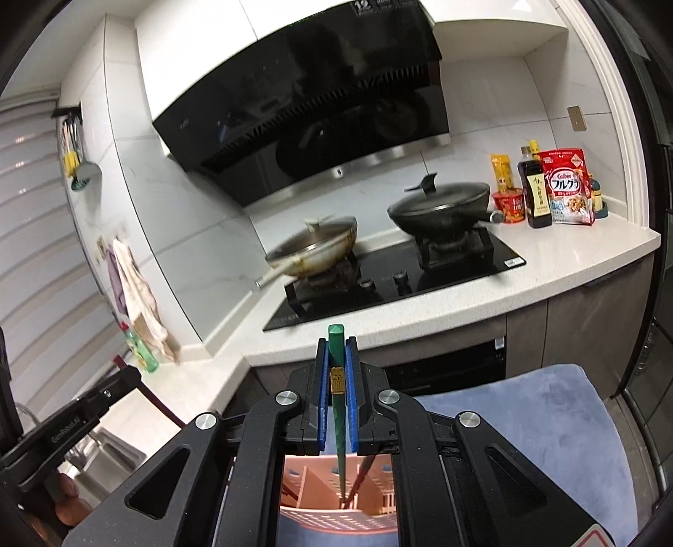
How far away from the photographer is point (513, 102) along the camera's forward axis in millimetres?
694

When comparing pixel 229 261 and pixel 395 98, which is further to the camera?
pixel 229 261

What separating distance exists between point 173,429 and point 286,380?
0.351 m

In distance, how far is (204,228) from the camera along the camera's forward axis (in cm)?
82.9

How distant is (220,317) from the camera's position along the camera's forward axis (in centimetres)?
80.9

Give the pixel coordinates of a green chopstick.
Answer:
[337, 421]

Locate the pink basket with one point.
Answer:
(337, 518)

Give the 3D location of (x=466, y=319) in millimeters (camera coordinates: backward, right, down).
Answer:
(-505, 273, 78)

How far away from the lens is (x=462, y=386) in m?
0.605

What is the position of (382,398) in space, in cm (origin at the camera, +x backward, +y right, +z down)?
(-7.7, 1.4, 3.7)

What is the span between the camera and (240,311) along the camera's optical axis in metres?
0.901

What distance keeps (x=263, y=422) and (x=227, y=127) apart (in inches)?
32.86

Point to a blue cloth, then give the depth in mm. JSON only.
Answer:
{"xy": [547, 404], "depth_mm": 274}

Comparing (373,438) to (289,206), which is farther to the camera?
(289,206)

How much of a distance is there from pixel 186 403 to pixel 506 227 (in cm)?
112.3

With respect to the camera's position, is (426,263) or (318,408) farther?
(426,263)

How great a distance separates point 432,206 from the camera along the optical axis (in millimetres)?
609

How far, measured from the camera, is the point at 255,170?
2.904ft

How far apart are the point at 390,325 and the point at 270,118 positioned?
657mm

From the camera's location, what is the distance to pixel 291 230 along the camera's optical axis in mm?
1125
